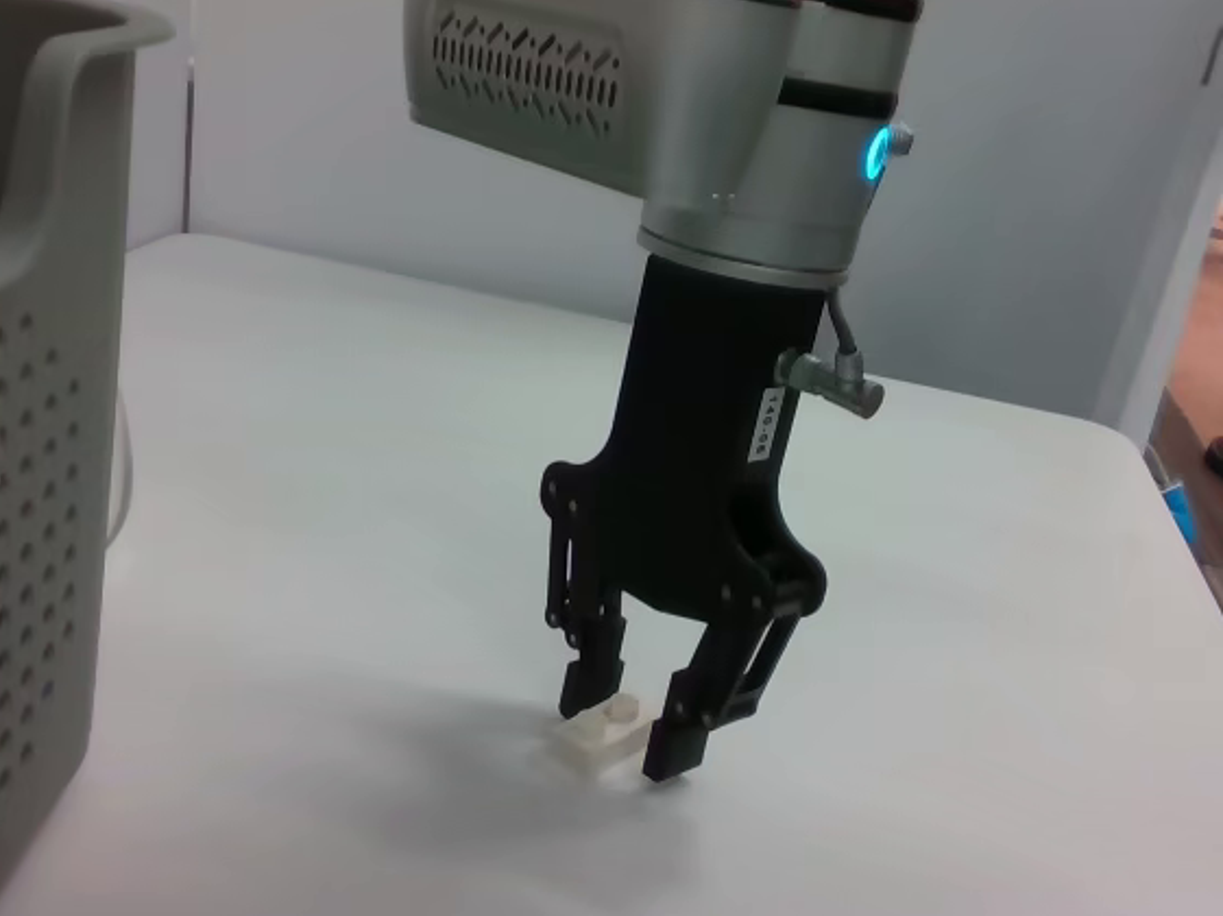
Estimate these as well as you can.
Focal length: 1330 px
How much is the width of the small white block at pixel (x=604, y=733) (centimetres)? 1.7 cm
Estimate depth: the small white block at pixel (x=604, y=733). I need it in centimetres. 39.2 cm
